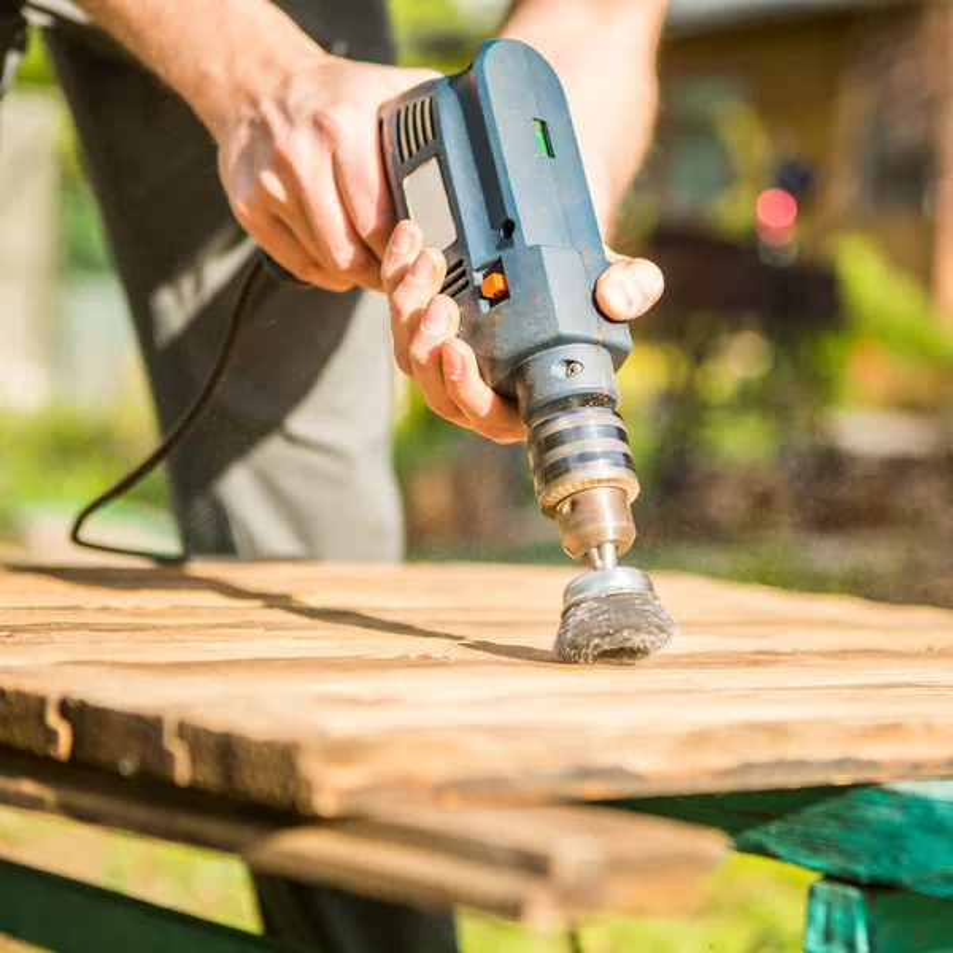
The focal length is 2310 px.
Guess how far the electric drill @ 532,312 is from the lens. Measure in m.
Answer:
1.115
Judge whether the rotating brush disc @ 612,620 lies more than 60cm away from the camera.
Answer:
yep
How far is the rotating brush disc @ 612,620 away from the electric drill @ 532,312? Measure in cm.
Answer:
16.8
